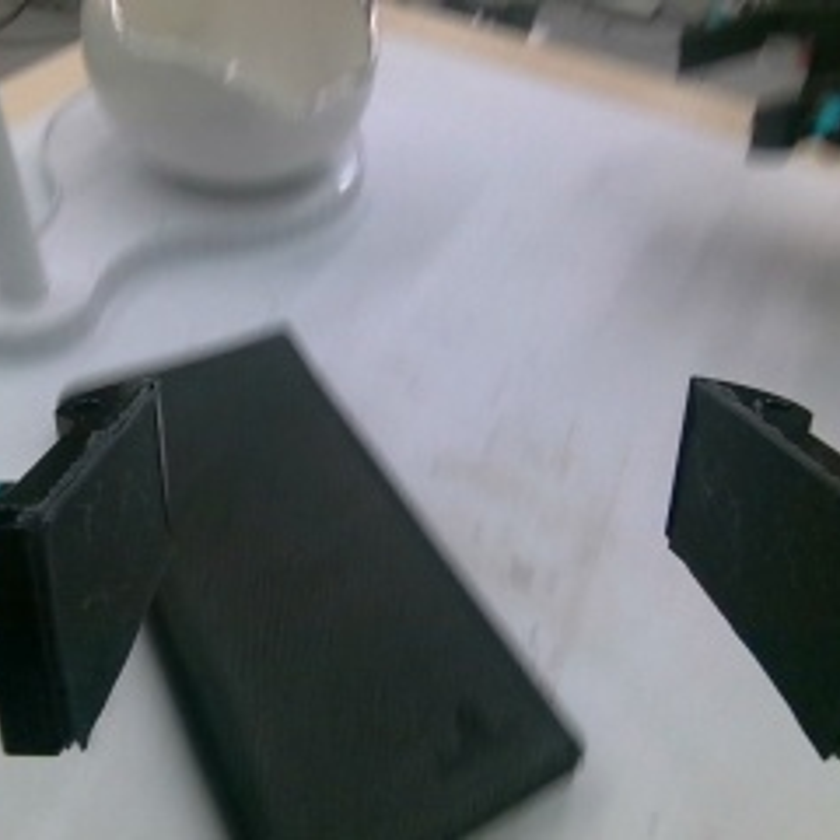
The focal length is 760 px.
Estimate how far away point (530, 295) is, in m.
0.365
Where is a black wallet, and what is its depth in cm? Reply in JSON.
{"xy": [376, 726], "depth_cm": 20.4}
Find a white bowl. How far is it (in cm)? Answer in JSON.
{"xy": [232, 78], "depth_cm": 30.8}
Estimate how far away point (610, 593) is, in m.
0.259
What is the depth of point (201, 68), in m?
0.305
